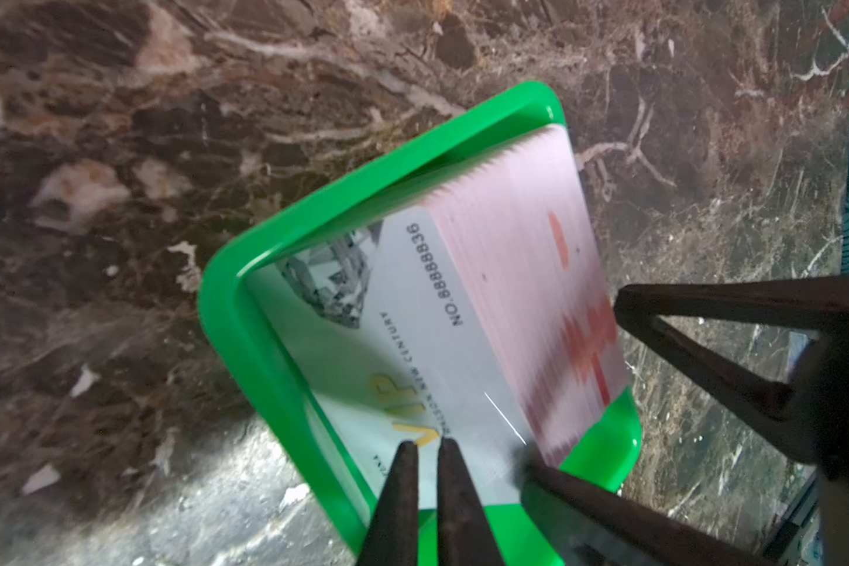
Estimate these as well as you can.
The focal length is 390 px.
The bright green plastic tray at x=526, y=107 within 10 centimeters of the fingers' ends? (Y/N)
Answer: Y
